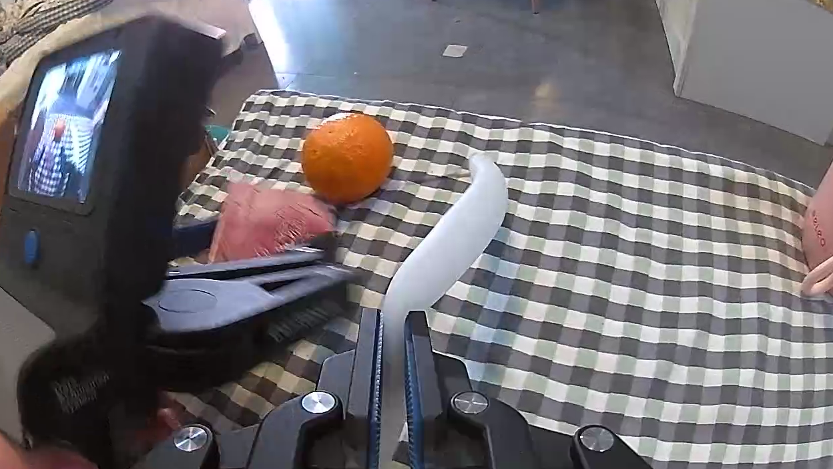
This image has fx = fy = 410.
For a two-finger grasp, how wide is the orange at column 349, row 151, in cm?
5.4 cm
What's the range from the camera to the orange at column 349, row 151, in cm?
22.8 cm
